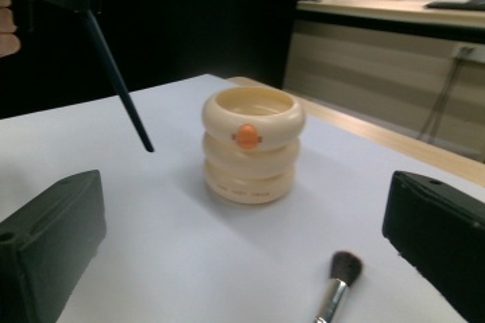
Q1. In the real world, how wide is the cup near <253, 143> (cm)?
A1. 9.7

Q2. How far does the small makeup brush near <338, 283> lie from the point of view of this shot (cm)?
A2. 21.6

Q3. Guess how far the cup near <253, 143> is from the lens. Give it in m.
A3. 0.253

